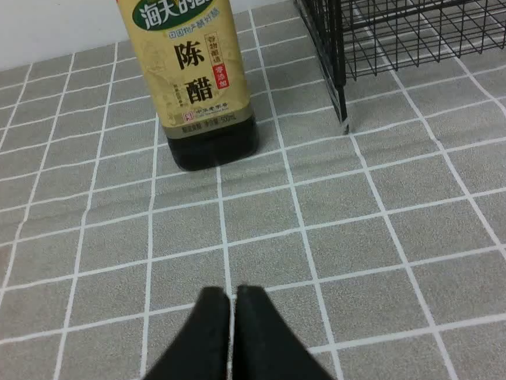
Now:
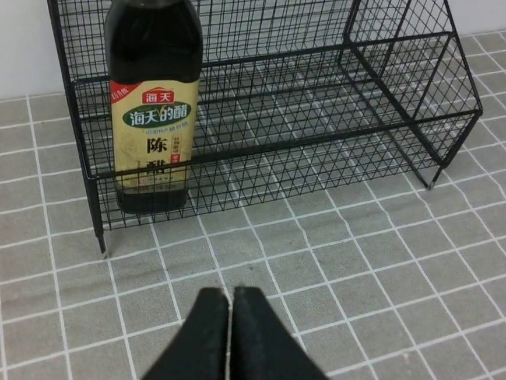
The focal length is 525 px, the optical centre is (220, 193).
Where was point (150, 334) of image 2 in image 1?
[423, 210]
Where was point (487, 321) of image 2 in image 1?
out of view
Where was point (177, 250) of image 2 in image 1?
[451, 117]
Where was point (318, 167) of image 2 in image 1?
out of view
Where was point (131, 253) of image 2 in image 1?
[382, 127]
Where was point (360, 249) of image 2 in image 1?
out of view
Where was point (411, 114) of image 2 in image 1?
out of view
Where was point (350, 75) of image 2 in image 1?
out of view
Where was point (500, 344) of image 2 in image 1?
out of view
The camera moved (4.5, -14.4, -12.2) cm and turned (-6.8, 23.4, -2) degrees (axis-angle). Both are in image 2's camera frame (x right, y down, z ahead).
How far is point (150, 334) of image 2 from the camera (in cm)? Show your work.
In image 1: (423, 210)
Lens distortion: small
Without the rotation = (423, 210) rotated by (6.8, -23.4, 2) degrees = (200, 151)
Disparity in y = 151 - 334 = -183 px
Pixels from centre = 151 - 193 = -42 px
Depth = (focal length * move down - pixels from centre * move ahead) / disparity = (525 * (-14.4) - (-42) * (-12.2)) / (-183) = (-7560 - 512.4) / (-183) = -8072.4 / (-183) = 44.1 cm
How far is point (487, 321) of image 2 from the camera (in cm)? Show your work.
In image 1: out of view, so can't triangulate
Estimated depth ≈ 48.3 cm
